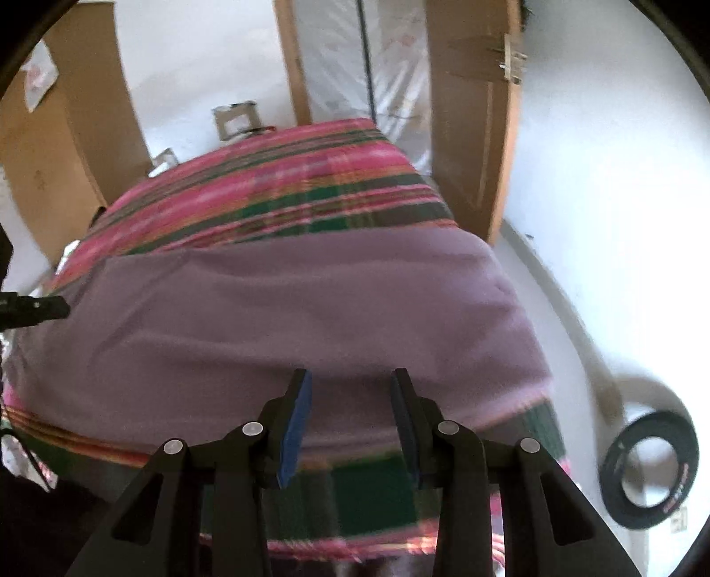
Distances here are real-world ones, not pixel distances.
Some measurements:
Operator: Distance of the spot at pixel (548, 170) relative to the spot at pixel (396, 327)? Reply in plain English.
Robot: I'd say 1177 mm.
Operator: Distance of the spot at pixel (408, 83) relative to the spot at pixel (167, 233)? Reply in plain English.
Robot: I'd say 1805 mm.
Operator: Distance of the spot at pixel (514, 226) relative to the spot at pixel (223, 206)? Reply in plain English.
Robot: I'd say 1387 mm.
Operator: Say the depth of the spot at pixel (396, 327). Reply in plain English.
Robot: About 157 mm.
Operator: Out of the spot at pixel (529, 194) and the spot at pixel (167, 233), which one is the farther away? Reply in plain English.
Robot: The spot at pixel (529, 194) sits farther back.
